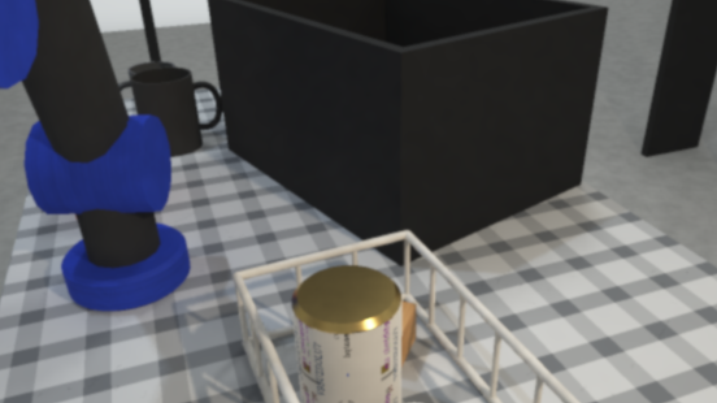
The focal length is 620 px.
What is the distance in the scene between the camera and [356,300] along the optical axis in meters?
0.408

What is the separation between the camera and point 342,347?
39.2cm

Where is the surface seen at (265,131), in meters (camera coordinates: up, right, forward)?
(0.089, -0.119, 0.806)

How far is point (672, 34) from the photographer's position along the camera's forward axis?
2.321m

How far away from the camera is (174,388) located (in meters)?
0.497

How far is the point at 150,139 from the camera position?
1.848 feet

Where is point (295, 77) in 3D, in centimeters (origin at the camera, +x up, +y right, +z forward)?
(13.8, -7.0, 70.0)

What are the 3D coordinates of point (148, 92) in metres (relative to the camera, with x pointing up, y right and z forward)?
(0.148, -0.287, 0.865)

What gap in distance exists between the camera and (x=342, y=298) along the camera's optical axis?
1.349 ft

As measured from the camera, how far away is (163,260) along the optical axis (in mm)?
599

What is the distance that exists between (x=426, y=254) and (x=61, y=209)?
0.325 meters

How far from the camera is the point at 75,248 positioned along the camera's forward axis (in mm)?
624

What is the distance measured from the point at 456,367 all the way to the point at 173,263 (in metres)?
0.285

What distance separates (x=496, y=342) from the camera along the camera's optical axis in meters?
0.439
